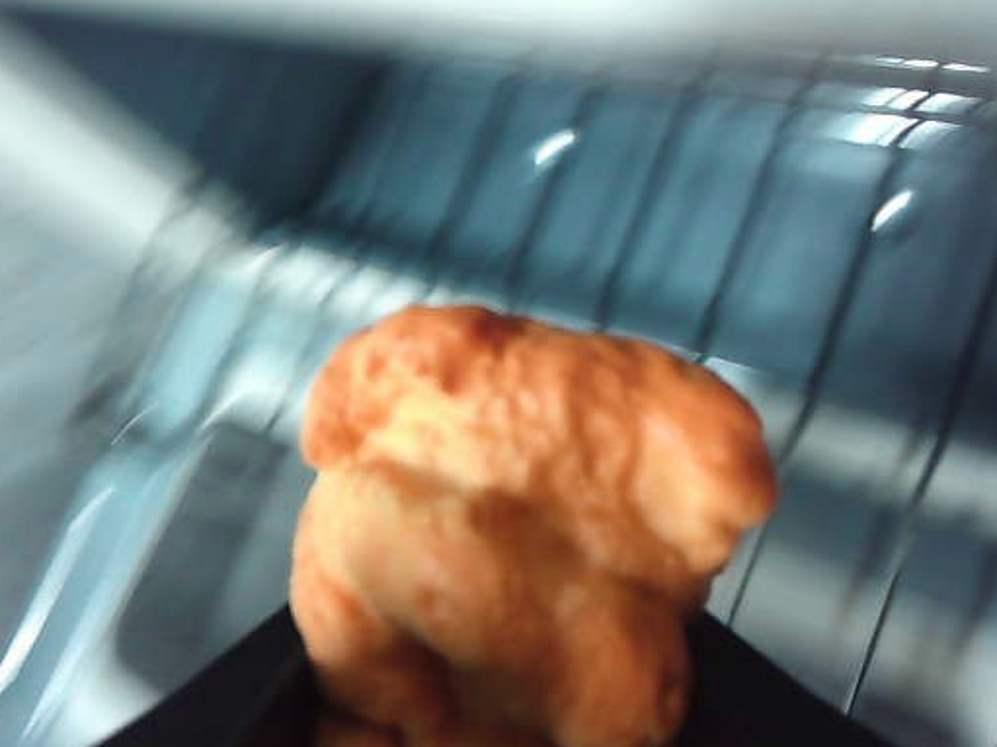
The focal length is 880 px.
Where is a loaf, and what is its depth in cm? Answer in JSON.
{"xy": [529, 517], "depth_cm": 9.1}
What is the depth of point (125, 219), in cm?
26.0
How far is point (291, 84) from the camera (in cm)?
28.1
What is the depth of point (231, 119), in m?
0.269
